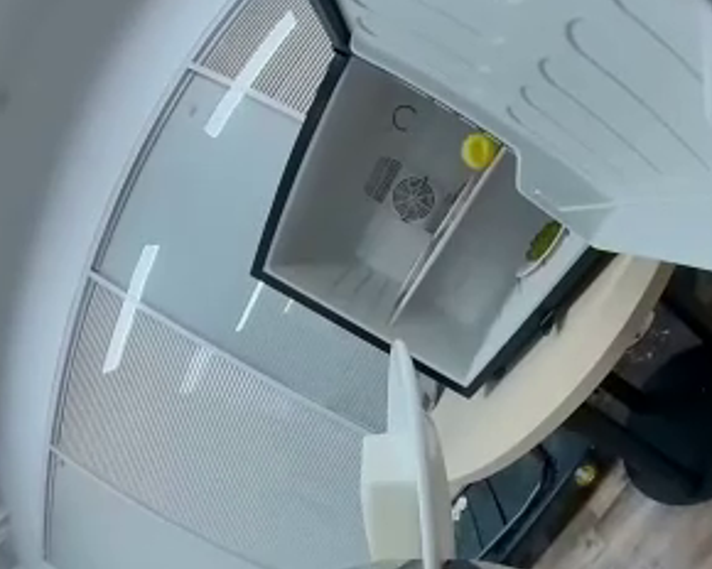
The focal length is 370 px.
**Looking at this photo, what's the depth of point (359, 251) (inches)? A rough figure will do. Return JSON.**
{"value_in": 32}

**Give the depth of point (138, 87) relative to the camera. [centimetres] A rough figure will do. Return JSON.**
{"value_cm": 184}

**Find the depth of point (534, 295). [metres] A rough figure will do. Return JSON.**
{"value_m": 0.56}

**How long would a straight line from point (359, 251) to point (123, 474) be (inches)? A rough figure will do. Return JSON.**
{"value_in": 82}

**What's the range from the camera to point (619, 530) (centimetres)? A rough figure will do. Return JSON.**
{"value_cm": 79}

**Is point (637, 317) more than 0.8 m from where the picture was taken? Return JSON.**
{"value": false}

